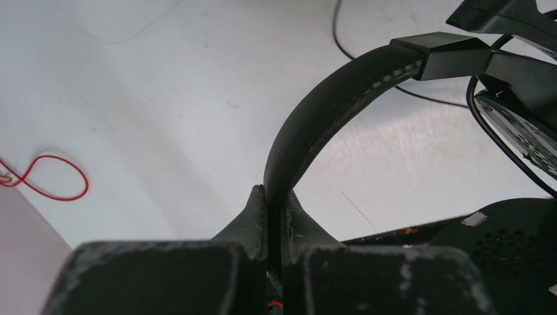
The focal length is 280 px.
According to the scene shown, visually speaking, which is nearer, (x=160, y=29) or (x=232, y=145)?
(x=160, y=29)

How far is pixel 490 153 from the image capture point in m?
0.279

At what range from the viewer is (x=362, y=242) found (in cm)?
35.2

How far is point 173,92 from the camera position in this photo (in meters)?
0.291

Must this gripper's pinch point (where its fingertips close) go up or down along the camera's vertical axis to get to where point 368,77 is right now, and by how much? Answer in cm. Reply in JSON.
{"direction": "up", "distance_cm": 4.6}

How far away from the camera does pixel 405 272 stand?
32 mm

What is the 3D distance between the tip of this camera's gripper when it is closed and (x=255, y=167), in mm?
173

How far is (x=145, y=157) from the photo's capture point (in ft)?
1.092

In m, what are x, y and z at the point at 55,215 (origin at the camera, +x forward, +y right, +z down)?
(0.399, -0.322, 0.082)

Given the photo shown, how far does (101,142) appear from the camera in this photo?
330 millimetres

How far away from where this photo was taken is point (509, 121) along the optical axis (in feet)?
0.389

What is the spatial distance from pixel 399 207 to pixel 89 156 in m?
0.374

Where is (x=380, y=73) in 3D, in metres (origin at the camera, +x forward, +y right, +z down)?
(0.096, 0.034, -0.029)

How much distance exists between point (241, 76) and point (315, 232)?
0.721 feet

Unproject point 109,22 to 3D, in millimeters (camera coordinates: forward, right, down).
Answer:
(266, -163, -129)

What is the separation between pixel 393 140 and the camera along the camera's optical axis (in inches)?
11.21

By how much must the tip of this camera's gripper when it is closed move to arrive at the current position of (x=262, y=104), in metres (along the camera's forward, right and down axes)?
(0.135, -0.016, -0.072)

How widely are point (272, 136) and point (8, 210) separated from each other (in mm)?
421

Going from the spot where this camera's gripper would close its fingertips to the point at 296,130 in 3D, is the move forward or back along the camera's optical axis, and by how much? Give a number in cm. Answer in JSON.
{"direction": "back", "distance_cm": 4.1}

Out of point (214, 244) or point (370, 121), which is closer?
point (214, 244)

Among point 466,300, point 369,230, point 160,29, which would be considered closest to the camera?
point 466,300

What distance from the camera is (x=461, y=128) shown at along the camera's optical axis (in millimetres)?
271

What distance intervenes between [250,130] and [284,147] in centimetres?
19.4

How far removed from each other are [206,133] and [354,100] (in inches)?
9.33

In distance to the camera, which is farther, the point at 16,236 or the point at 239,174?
the point at 16,236

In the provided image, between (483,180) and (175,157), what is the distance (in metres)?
0.337

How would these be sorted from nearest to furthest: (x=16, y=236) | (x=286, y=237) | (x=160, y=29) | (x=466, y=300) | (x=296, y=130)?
(x=466, y=300) < (x=286, y=237) < (x=296, y=130) < (x=160, y=29) < (x=16, y=236)
